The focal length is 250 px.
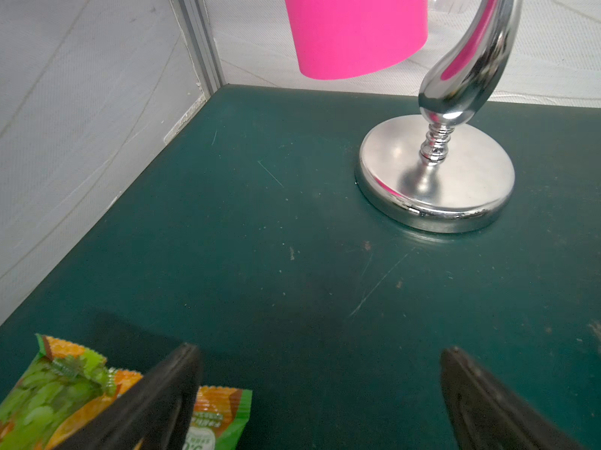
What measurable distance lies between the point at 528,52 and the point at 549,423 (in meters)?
0.396

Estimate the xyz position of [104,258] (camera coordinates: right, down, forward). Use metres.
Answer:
(-0.159, 0.025, 0.222)

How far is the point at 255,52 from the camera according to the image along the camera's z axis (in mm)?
382

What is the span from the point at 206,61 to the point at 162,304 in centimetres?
35.6

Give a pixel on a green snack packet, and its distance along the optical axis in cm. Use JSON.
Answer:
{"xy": [61, 393], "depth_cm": 13.7}

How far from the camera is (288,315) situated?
176mm

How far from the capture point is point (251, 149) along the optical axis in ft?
0.963

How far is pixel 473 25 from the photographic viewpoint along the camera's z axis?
0.490 feet

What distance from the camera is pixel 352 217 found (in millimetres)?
221

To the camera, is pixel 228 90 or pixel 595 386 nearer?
pixel 595 386

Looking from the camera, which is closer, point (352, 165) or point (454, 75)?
point (454, 75)

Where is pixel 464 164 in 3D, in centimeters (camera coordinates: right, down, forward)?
(15.0, -5.1, 21.6)

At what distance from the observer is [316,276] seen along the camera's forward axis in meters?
0.192

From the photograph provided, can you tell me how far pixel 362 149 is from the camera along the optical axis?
0.800 feet

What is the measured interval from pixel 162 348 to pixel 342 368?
0.381 ft

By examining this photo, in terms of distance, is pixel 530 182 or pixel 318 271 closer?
pixel 318 271

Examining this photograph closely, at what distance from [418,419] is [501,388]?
0.289ft

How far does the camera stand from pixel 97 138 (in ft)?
0.957
